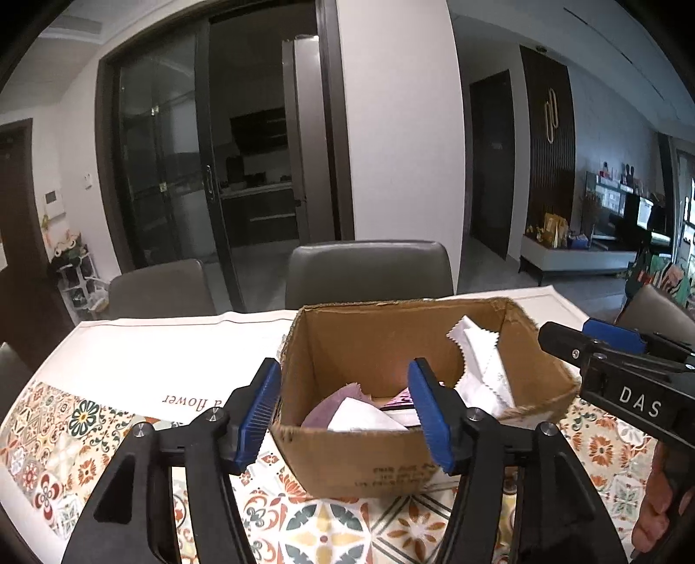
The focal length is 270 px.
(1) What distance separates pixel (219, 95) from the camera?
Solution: about 7.8 ft
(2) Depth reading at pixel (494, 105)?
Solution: about 6.6 ft
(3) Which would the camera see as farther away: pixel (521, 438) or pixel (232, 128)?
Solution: pixel (232, 128)
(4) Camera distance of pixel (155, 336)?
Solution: about 1.6 ft
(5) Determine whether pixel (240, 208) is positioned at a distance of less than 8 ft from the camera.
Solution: nope
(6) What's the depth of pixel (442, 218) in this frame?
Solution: about 4.2 ft
